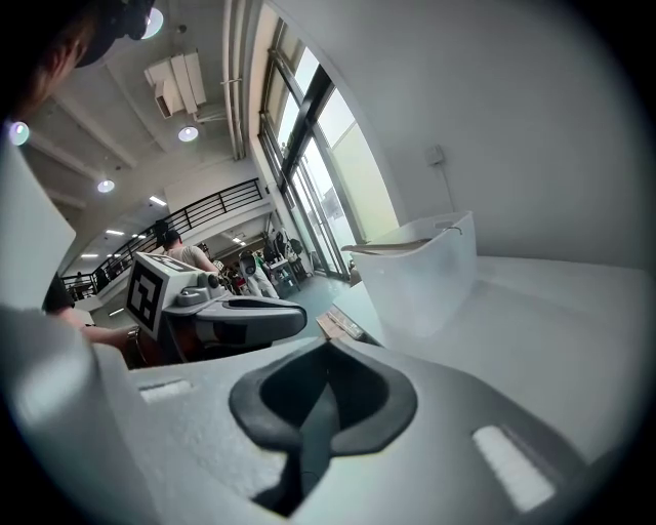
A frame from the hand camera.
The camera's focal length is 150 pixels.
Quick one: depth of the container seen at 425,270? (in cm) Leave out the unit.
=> 29.2
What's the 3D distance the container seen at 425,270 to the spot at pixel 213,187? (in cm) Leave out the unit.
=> 599.7
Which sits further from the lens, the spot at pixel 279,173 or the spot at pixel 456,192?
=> spot at pixel 279,173
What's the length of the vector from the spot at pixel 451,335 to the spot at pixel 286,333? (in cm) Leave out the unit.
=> 39.9
